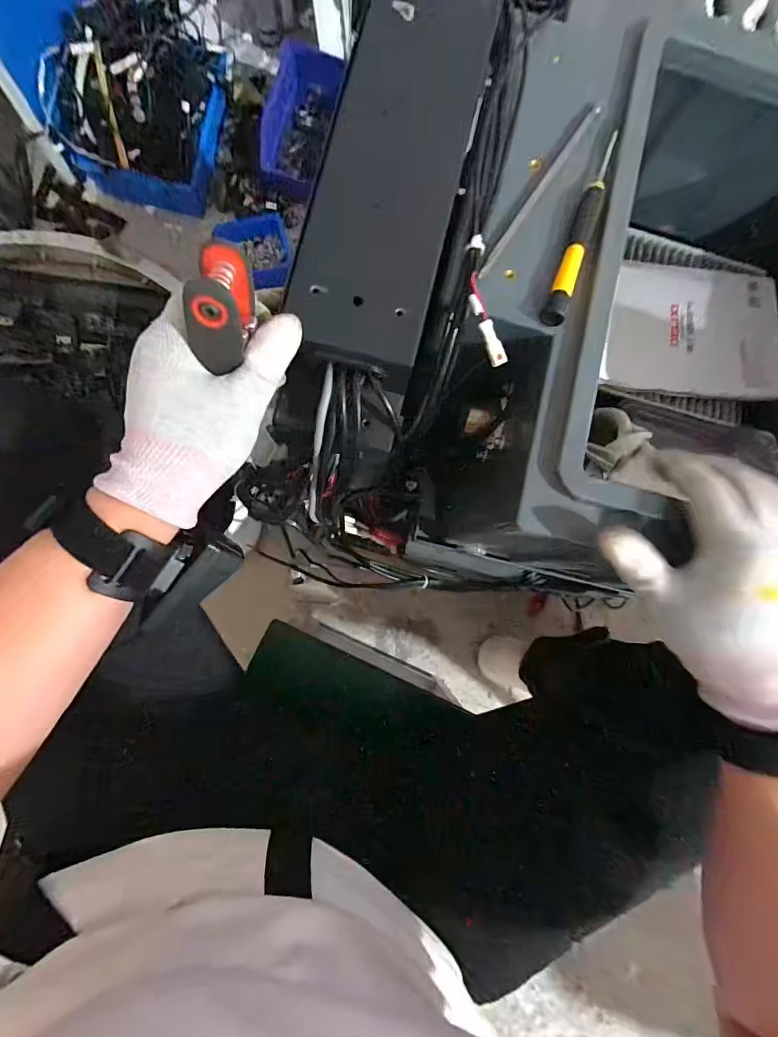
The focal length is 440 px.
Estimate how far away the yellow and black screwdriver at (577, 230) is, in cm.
27.6
